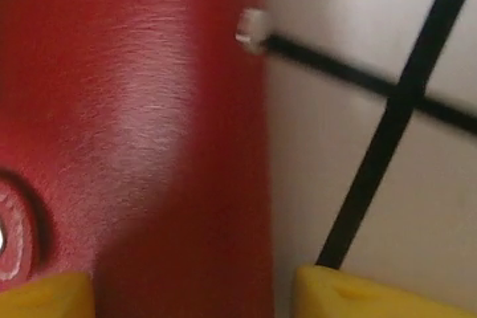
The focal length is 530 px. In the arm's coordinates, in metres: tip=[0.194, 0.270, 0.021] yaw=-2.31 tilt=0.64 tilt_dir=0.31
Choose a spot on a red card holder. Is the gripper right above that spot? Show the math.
Red card holder: at (110, 145)
Spot straight below the gripper: (191, 296)
Error right in the image: about -0.007 m
Error up in the image: about 0.029 m
Image right, in the arm's axes = (cos(yaw), sin(yaw)) = (cos(-2.31), sin(-2.31)) = (-0.674, -0.739)
Image up, in the arm's axes = (-sin(yaw), cos(yaw)) = (0.739, -0.674)
Move = error right * image right + error up * image up = -0.007 * (-0.674, -0.739) + 0.029 * (0.739, -0.674) = (0.026, -0.014) m
Goal = tip + move = (0.194, 0.270) + (0.026, -0.014) = (0.220, 0.256) m
Length of the move = sqrt(0.026^2 + (-0.014)^2) = 0.030 m
Lined up (within 0.02 m)? 0.030 >= 0.02, so no
